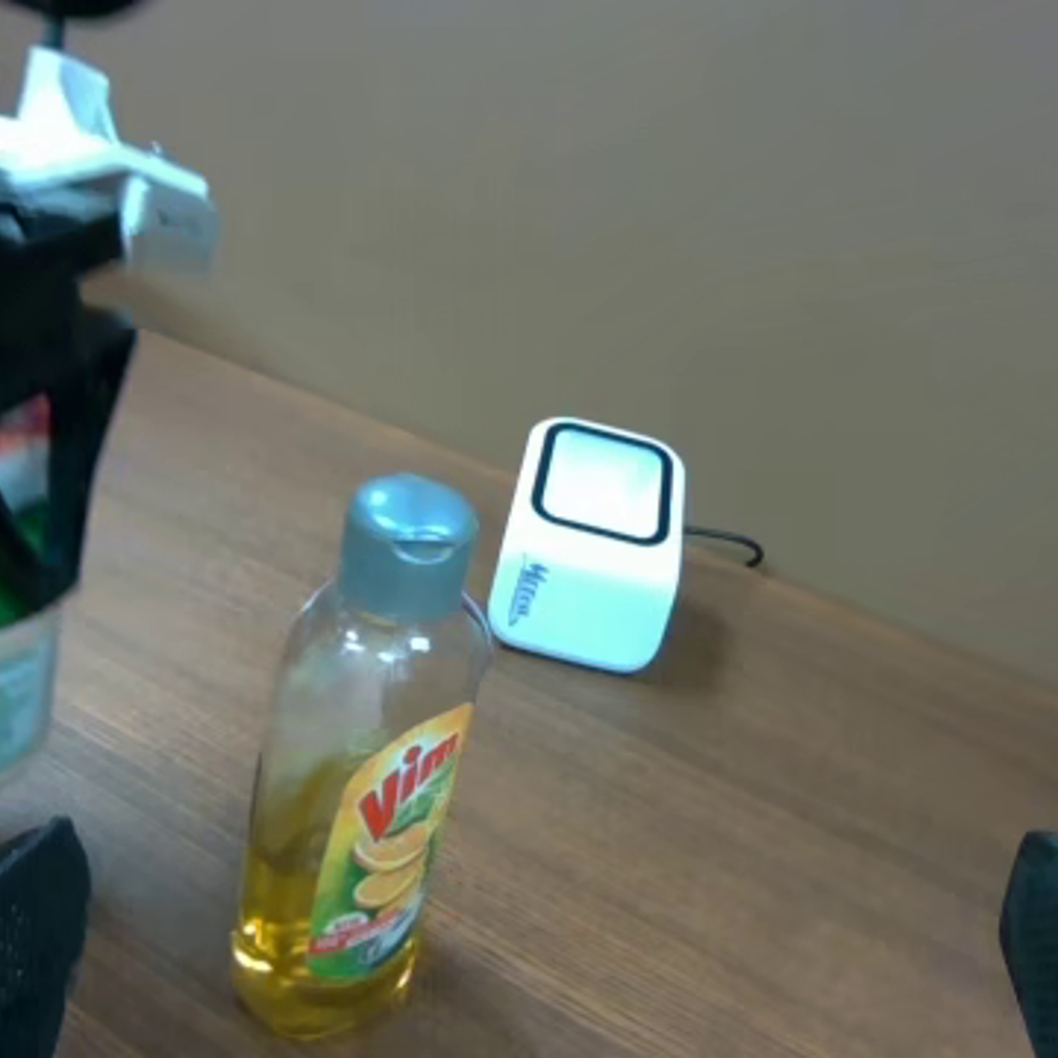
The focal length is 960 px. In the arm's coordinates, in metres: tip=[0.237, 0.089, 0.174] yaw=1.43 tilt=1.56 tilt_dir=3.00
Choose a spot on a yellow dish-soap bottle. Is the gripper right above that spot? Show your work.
Yellow dish-soap bottle: pixel (389, 642)
Spot straight below the gripper: below the picture
Gap right in the picture: about -0.025 m
Gap up in the picture: about 0.122 m
Picture right, in the arm's axes = (cos(yaw), sin(yaw)) = (cos(1.43), sin(1.43)) = (0.140, 0.990)
Picture up, in the arm's axes = (-sin(yaw), cos(yaw)) = (-0.990, 0.140)
Move = gap right * picture right + gap up * picture up = -0.025 * (0.140, 0.990) + 0.122 * (-0.990, 0.140) = (-0.124, -0.008) m
Target = tip + move = (0.237, 0.089) + (-0.124, -0.008) = (0.113, 0.081) m
Length of the move = sqrt((-0.124)^2 + (-0.008)^2) = 0.124 m
Lined up (within 0.02 m)? 0.124 >= 0.02, so no
